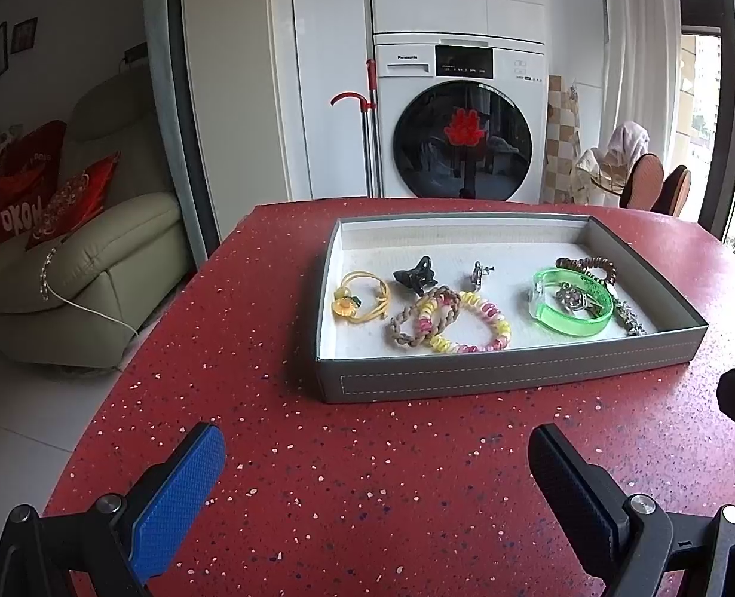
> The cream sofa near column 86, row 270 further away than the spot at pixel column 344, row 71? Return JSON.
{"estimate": false}
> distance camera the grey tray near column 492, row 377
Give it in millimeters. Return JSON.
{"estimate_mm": 205}
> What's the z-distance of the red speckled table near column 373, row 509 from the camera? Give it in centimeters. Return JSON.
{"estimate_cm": 16}
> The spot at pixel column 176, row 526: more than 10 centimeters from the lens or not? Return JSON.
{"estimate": false}
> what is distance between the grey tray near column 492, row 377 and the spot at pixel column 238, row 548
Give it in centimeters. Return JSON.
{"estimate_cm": 17}
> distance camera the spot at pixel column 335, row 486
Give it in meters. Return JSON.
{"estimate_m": 0.17}
